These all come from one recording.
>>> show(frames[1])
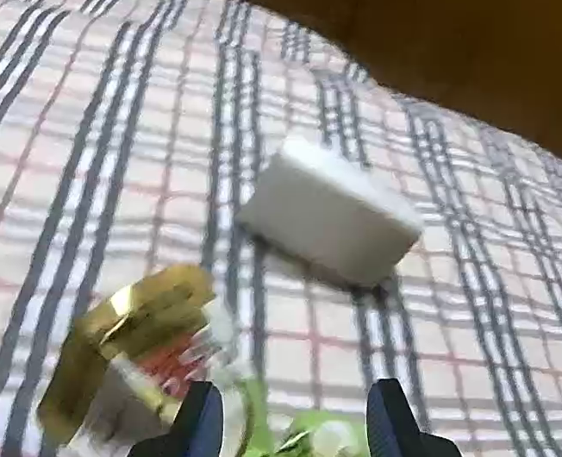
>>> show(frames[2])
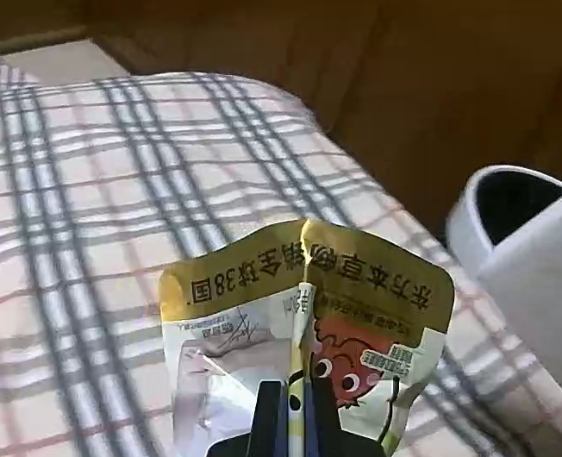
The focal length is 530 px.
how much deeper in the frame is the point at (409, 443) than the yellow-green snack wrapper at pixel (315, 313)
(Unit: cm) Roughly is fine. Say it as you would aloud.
nine centimetres

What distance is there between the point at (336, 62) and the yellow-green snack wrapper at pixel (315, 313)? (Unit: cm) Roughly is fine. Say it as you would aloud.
eighty centimetres

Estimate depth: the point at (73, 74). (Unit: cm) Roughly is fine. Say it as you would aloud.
one hundred thirty-three centimetres

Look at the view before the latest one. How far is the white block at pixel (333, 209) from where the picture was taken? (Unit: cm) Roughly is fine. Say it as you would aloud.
twenty-five centimetres

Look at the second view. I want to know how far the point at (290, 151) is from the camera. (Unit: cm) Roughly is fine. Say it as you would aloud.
thirty-seven centimetres

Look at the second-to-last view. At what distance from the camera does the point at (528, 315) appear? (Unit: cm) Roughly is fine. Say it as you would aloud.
thirty-one centimetres

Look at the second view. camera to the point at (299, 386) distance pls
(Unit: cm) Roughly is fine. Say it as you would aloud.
eleven centimetres

